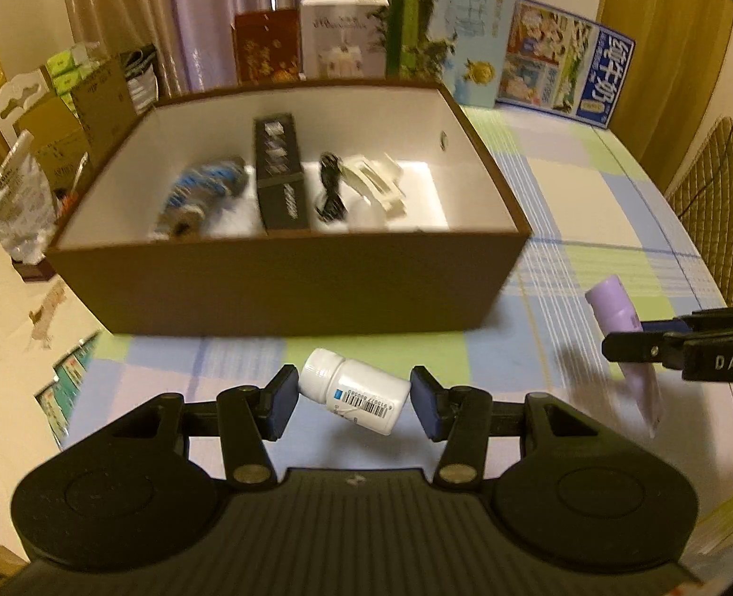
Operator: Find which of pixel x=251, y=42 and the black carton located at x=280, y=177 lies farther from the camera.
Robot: Pixel x=251, y=42.
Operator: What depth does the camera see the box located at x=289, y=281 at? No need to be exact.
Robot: 219 millimetres.
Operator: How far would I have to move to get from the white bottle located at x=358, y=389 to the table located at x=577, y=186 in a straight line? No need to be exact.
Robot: 473 millimetres.
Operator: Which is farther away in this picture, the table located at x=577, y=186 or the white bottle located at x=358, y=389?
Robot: The table.
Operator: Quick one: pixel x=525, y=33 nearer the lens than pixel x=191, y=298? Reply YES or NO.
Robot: NO.
